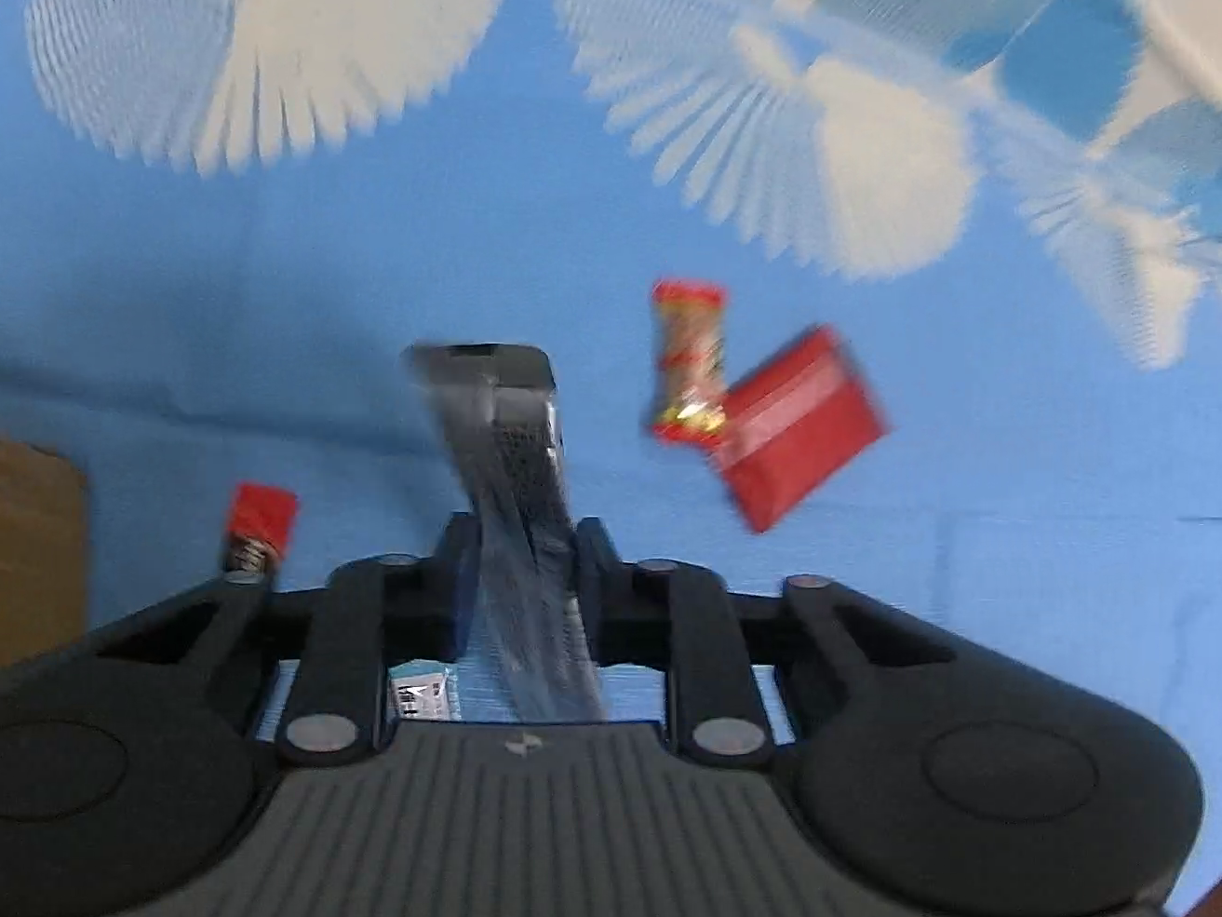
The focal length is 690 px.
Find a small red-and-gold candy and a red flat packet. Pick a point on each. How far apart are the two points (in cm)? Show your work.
Small red-and-gold candy: at (689, 361), depth ≈ 25.6 cm
Red flat packet: at (796, 440), depth ≈ 25.8 cm
Offset in the image plane ≈ 5.5 cm
Depth offset = 25.8 − 25.6 = 0.2 cm
Distance = √(offset in the image plane² + depth offset²) = √(5.5² + 0.2²) = 5.5 cm
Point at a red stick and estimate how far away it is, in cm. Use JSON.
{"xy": [261, 524], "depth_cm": 21.7}
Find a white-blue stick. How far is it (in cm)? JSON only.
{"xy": [419, 692], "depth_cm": 20.7}
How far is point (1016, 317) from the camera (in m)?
0.32
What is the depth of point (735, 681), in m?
0.07
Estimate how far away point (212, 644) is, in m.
0.07
